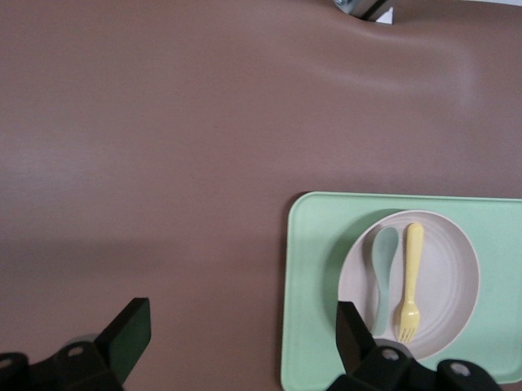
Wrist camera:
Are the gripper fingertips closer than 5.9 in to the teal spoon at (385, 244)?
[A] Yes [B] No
B
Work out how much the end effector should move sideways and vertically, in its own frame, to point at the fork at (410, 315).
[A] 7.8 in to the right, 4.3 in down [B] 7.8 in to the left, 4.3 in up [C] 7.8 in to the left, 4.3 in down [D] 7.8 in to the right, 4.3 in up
A
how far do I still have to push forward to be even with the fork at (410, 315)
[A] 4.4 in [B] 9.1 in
B
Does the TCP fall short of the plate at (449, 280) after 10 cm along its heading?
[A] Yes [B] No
A
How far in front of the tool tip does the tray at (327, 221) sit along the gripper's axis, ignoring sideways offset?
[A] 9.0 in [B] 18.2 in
A
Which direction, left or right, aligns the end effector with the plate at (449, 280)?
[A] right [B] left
A
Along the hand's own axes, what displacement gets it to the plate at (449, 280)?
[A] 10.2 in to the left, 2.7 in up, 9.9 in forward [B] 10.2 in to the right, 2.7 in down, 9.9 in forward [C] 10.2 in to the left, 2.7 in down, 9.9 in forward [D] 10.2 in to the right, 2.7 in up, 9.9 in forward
B
